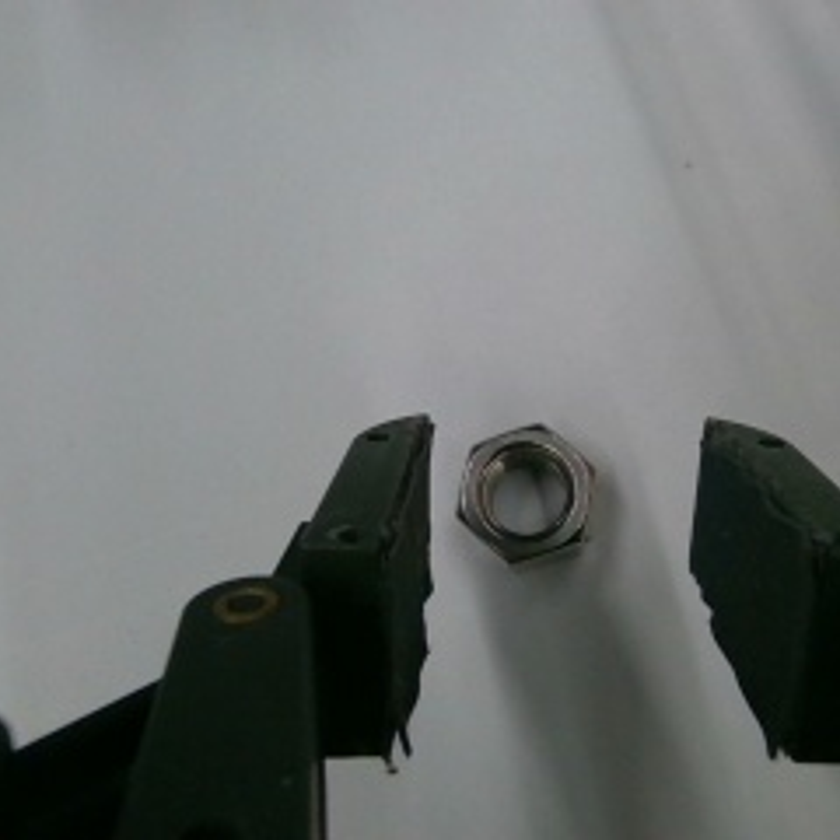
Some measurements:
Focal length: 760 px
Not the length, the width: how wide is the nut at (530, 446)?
0.9 inches.
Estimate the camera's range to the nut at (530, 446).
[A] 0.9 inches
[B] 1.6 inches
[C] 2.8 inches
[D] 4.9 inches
[D]
